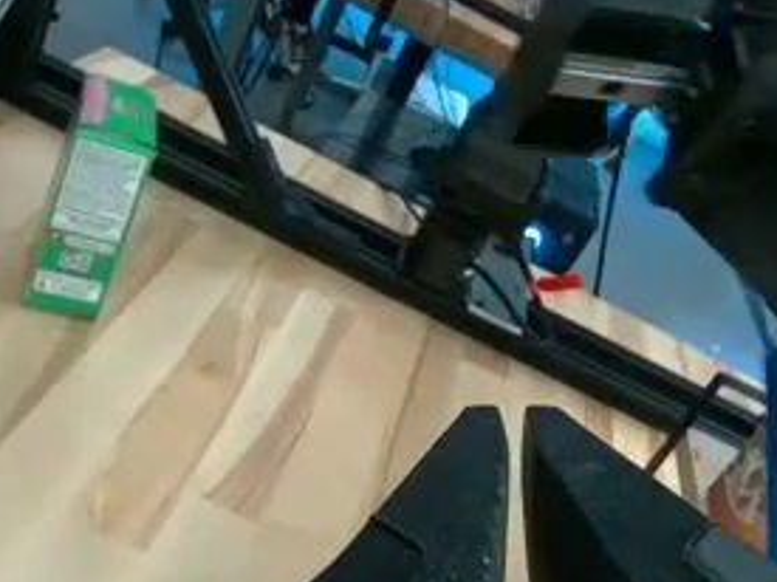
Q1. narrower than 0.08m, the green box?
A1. Yes.

